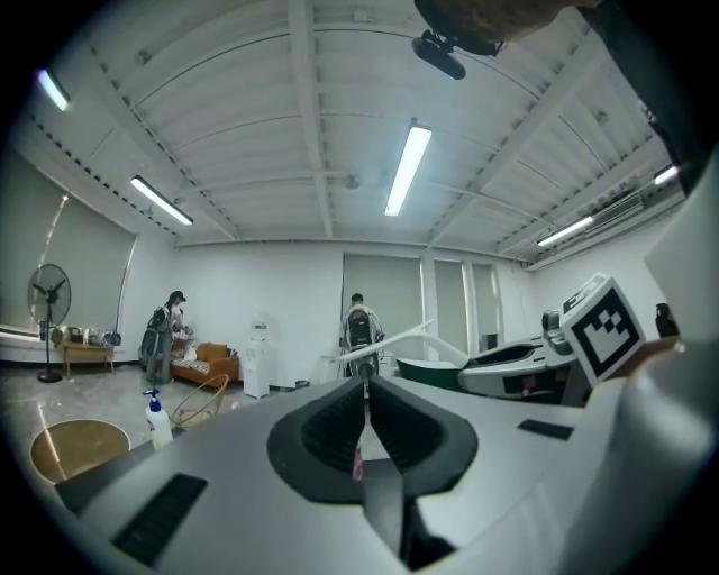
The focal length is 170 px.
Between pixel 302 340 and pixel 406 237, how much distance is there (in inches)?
101.12

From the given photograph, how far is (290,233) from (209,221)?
5.356ft

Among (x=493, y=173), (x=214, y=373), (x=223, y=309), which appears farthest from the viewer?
(x=223, y=309)

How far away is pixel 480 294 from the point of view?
3188mm

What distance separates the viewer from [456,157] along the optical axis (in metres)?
1.388

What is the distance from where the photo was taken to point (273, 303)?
2729 millimetres

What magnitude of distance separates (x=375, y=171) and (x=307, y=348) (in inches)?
104.43

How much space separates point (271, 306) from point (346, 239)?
1753 millimetres

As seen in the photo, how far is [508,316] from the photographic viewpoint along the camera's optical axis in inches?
119.59

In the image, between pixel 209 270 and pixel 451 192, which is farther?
pixel 209 270

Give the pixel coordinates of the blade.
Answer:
(396, 340)

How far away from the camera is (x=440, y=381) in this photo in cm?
205.9

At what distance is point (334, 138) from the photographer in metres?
1.287

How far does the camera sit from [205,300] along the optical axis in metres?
2.585

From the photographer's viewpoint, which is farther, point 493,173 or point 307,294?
point 307,294

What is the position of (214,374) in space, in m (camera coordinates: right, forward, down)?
(-2.149, 1.832, 1.238)

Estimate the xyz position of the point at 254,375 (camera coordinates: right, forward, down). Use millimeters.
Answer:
(-1562, 2057, 1254)

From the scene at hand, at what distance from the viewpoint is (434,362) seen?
2.549 m
